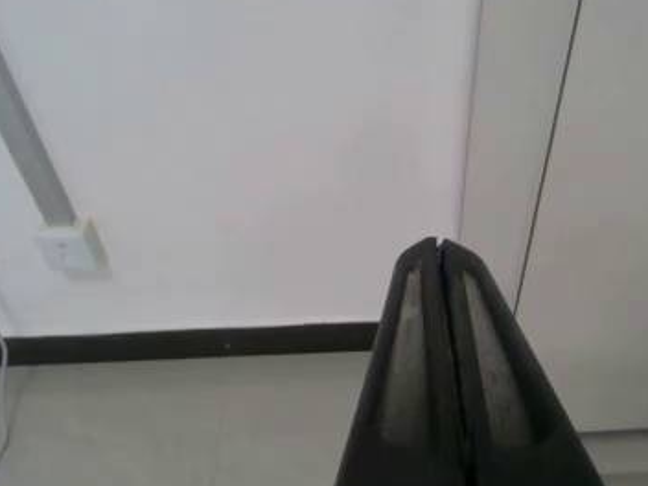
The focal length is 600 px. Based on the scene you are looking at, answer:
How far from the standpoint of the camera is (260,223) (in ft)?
2.473

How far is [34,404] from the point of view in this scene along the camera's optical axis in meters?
0.863

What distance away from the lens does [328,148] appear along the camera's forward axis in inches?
27.20

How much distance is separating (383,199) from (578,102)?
1.174 ft

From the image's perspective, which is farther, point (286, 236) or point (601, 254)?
point (286, 236)

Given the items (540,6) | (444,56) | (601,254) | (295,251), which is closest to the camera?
(540,6)

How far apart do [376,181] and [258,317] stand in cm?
27.4

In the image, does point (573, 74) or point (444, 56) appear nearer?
point (573, 74)

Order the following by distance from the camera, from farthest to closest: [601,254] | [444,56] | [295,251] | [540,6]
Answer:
[295,251], [444,56], [601,254], [540,6]

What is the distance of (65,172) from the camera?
71.5 centimetres

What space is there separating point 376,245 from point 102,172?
33.7cm

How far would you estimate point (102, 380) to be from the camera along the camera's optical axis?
0.882 meters

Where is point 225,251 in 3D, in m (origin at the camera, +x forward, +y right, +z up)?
(0.782, -0.126, -0.012)

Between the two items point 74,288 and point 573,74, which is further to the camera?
point 74,288

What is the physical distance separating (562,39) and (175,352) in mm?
696

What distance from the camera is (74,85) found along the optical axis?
0.656 metres

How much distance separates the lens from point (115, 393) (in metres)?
0.864

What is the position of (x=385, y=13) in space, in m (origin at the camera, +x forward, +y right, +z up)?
(0.603, 0.062, 0.228)

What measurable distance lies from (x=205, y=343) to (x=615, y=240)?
59.7 cm

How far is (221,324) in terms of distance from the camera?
86.0cm

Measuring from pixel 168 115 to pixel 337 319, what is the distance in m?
0.360

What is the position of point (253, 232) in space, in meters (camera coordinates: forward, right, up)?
(0.764, -0.088, 0.012)

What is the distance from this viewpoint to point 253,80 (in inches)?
25.49
